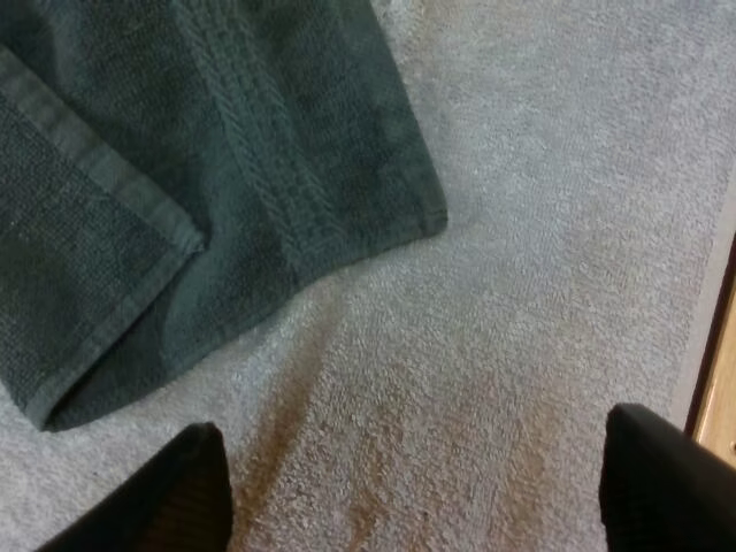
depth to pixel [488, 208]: 0.233 m
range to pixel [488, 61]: 0.244 m
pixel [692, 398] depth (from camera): 0.226 m
